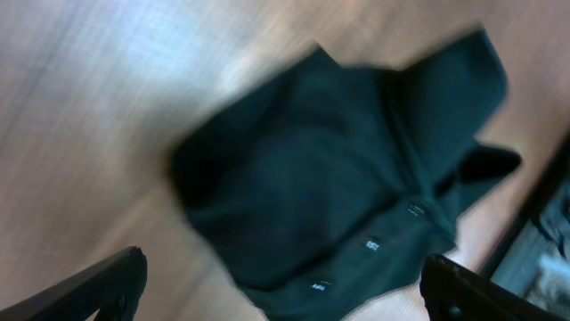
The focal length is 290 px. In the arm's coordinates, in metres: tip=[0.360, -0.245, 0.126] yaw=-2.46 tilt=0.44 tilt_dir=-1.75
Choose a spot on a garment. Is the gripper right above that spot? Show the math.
Garment: pixel (331, 174)
Where the gripper would land: (235, 191)
Error right in the image ≈ 0.060 m
Error up in the image ≈ 0.009 m
Image right, in the arm's axes = (cos(yaw), sin(yaw)) = (cos(-2.46), sin(-2.46)) = (-0.777, -0.630)
Image up, in the arm's axes = (-sin(yaw), cos(yaw)) = (0.630, -0.777)
Move = error right · image right + error up · image up = 0.060 · (-0.777, -0.630) + 0.009 · (0.630, -0.777) = (-0.041, -0.045) m
Target = tip + move = (0.360, -0.245) + (-0.041, -0.045) = (0.319, -0.290) m
Distance to move = √((-0.041)² + (-0.045)²) = 0.061 m
Lined up (within 0.02 m)? 0.061 ≥ 0.02, so no
